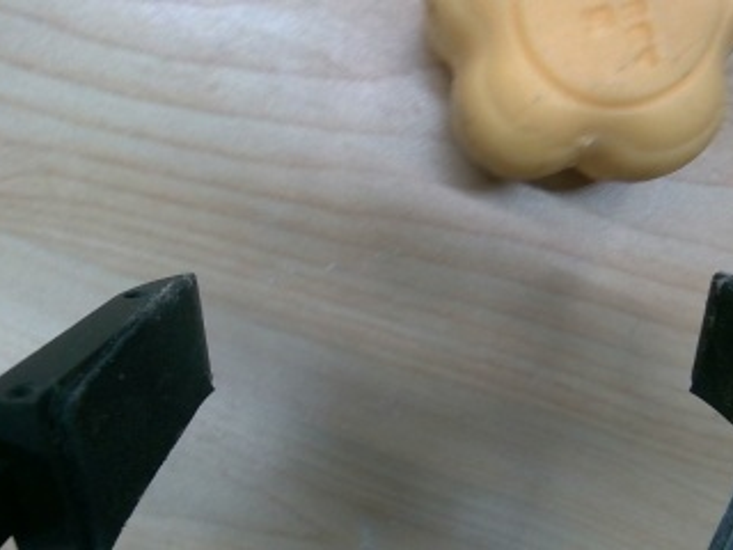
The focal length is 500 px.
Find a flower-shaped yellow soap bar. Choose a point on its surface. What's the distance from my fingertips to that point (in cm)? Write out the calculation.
Where the fingertips would meet: at (462, 303), depth ≈ 11.2 cm
Flower-shaped yellow soap bar: at (589, 74), depth ≈ 8.6 cm
Forward = object depth - fingertip depth = 8.6 - 11.2 = -2.6 cm
Right of the fingertips ≈ 2.0 cm
Down from the fingertips ≈ -4.1 cm
Straight-line distance = √(forward² + right² + down²) = √((-2.6)² + 2.0² + (-4.1)²) = 5.3 cm
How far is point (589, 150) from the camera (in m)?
0.09
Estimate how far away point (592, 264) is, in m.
0.13
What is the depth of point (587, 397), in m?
0.13
